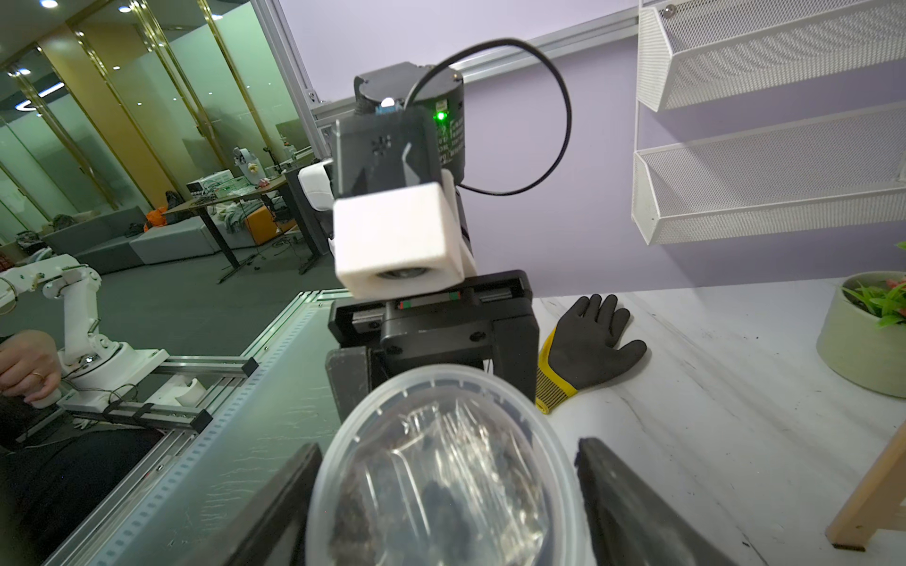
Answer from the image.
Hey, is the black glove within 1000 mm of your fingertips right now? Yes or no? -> Yes
